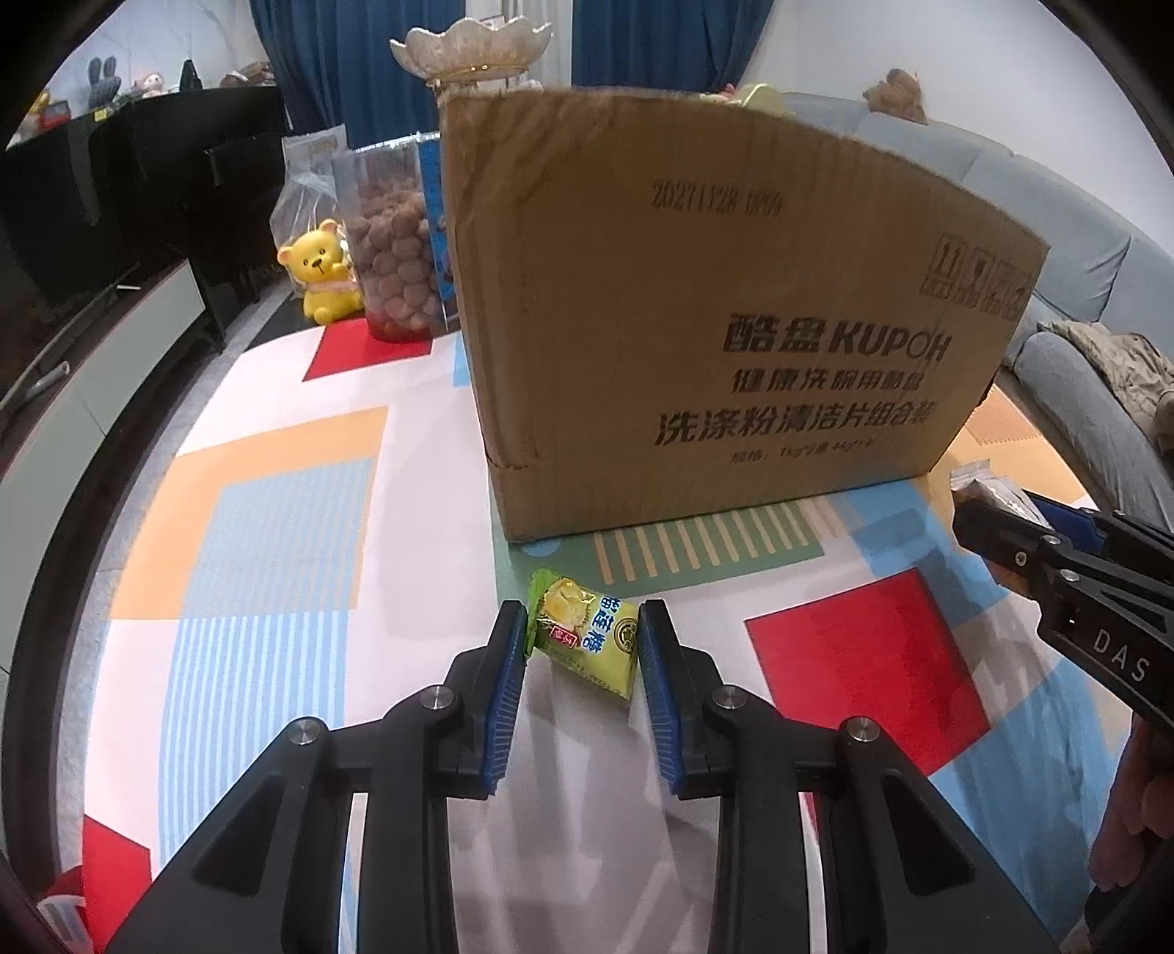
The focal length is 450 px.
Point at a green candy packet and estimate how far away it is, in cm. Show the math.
Location: (585, 630)
Edges: (568, 668), (598, 593)
Size in the image = sqrt((598 - 568)**2 + (668 - 593)**2) = 81 px
Physical size ~ 2.1 cm
Depth = focal length * physical size / size in the image = 450 * 2.1 / 81 = 11.7 cm
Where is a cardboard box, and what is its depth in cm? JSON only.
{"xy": [711, 306], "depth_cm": 10.7}
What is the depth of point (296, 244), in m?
0.270
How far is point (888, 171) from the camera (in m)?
0.077
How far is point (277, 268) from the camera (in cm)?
160.6
